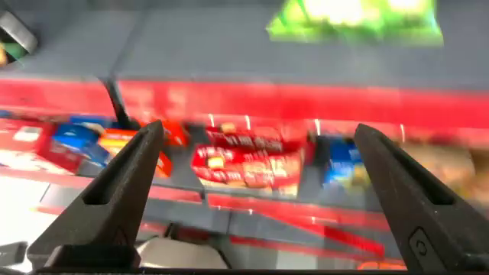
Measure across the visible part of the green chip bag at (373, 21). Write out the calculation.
Actual size ≈ 17.0 cm
Edge pixels: (271, 21), (435, 21)
Apparent size = 435 − 271 = 164 px
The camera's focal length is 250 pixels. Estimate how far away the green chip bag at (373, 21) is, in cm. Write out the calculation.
Distance from the camera = focal length × actual size / apparent size = 250 × 17.0 / 164 = 25.9 cm
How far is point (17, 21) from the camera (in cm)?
29.6
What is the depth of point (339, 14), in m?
0.251
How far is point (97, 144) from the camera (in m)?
0.626
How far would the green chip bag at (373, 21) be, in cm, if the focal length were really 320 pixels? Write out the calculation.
Distance from the camera = focal length × actual size / apparent size = 320 × 17.0 / 164 = 33.2 cm
